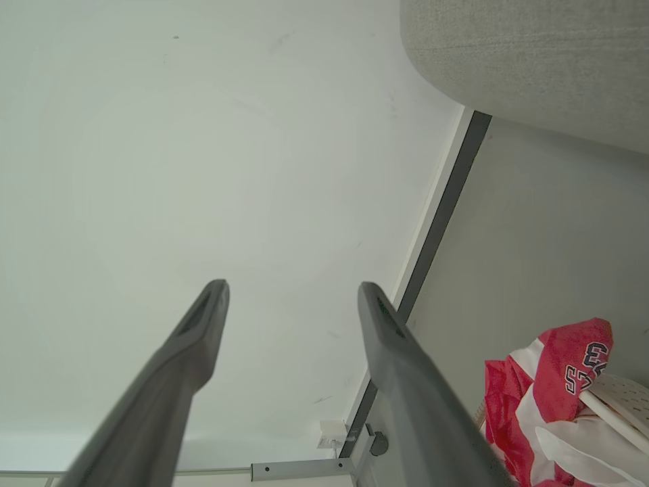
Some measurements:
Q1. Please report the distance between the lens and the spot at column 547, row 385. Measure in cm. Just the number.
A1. 33.1

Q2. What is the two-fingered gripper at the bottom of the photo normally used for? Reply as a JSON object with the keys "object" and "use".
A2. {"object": "gripper", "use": "grasping and holding things"}

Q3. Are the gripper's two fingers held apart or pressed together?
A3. The two fingers are held apart, with a gap between them.

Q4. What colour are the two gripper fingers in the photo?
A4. Dark grey

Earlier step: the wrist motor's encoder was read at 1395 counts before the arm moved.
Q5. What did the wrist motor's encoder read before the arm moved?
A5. The wrist motor's encoder read 1395 counts.

